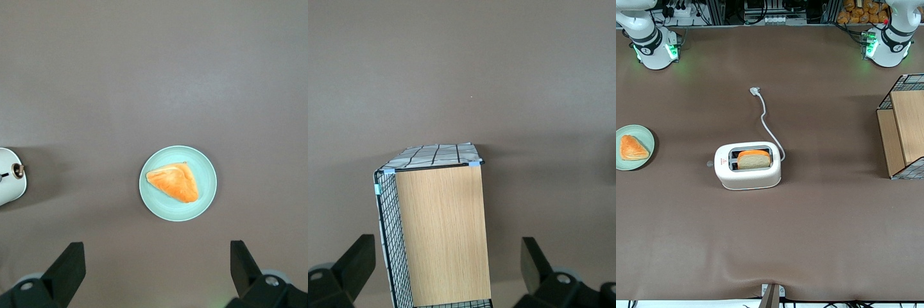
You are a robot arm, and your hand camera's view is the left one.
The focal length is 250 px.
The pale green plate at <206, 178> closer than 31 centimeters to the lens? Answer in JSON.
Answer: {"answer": false}
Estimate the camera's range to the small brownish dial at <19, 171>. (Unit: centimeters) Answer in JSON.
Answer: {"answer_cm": 62.1}
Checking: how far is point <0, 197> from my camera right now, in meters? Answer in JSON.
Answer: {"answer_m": 0.556}
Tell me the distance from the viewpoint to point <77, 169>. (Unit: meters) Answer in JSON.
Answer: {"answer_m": 0.657}
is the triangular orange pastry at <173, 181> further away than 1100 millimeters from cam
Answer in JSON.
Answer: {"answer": false}
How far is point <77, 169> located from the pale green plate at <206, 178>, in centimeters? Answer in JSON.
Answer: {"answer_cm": 33.8}
